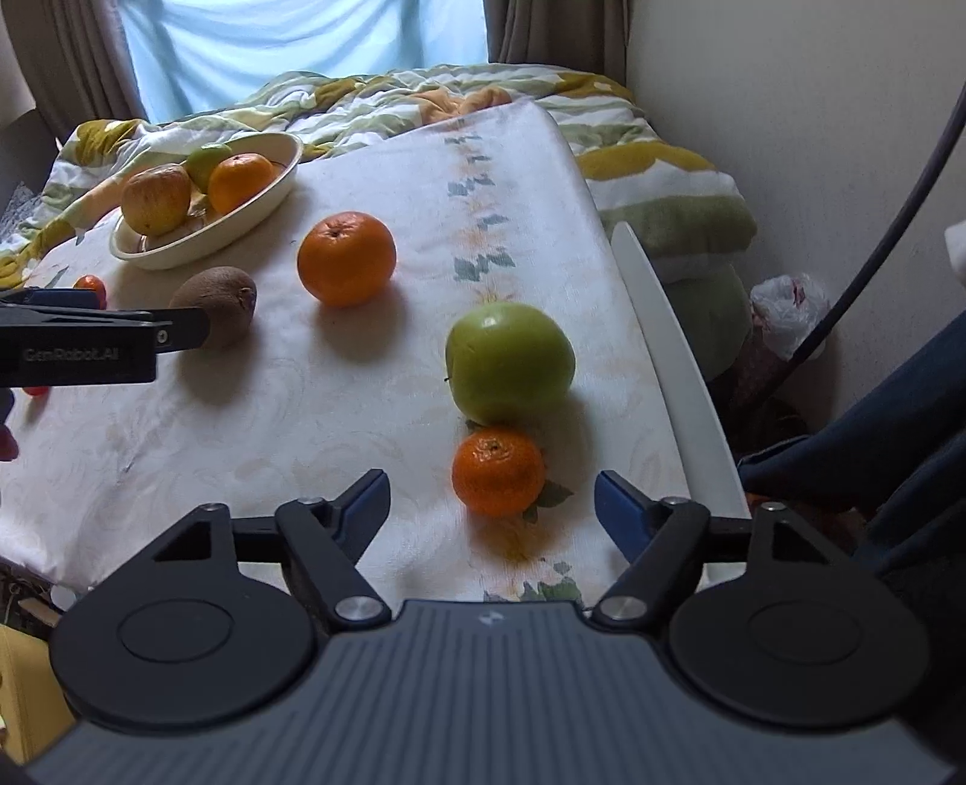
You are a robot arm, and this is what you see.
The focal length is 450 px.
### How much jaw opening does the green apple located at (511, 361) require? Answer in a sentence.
To fit around the green apple located at (511, 361), the fingers should spread 0.050 metres.

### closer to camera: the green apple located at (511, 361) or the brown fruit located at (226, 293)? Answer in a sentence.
Comparing the green apple located at (511, 361) and the brown fruit located at (226, 293), the smaller distance from the camera belongs to the green apple.

